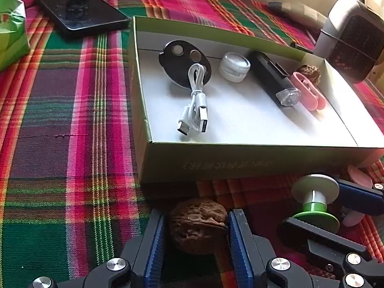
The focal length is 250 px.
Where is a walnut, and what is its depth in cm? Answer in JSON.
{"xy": [196, 230], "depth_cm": 11.1}
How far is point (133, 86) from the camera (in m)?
0.162
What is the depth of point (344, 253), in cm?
10.3
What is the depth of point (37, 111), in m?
0.146
